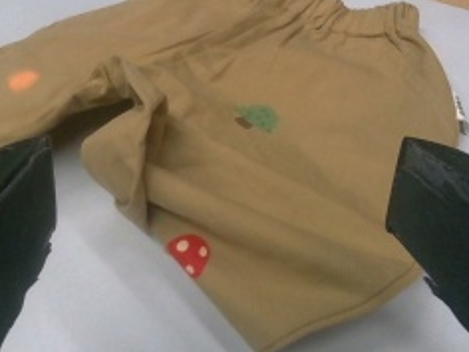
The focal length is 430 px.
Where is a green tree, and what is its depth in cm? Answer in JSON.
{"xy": [259, 116], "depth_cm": 27.6}
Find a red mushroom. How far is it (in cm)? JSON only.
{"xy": [187, 255], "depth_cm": 19.5}
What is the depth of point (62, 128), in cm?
30.4
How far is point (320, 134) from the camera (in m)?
0.263
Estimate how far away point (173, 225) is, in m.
0.203
